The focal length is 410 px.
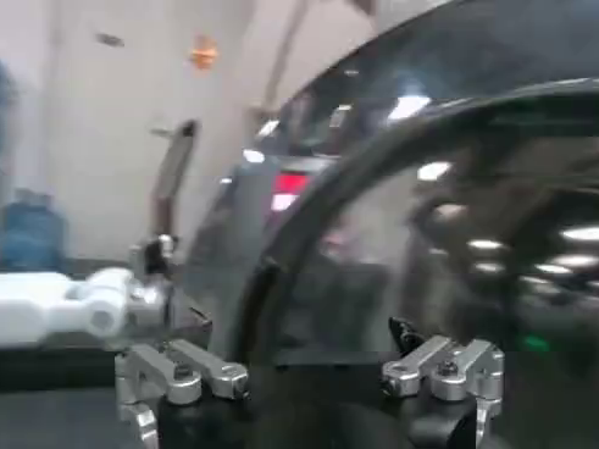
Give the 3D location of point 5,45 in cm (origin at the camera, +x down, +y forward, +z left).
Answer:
(-100.3, 220.9, 165.4)

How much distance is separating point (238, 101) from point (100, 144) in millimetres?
1416

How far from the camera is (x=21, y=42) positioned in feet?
7.341

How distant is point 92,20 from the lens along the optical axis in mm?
2346

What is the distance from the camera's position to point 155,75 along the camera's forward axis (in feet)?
8.302

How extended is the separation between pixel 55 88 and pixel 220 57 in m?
1.012

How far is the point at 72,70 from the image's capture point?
7.762ft

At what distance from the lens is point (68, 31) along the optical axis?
231.8 cm

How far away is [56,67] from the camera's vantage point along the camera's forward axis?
2333 millimetres

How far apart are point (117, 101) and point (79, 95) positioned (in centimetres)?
21.5

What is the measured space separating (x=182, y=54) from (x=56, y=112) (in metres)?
0.843

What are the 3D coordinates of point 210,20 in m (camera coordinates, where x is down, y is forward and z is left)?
(-1.294, 2.559, 0.568)

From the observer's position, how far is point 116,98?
248.1 cm

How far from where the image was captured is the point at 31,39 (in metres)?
2.255

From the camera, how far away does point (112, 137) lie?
251.6cm

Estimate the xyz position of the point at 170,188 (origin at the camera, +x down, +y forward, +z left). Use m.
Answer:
(-0.104, 1.170, 0.379)
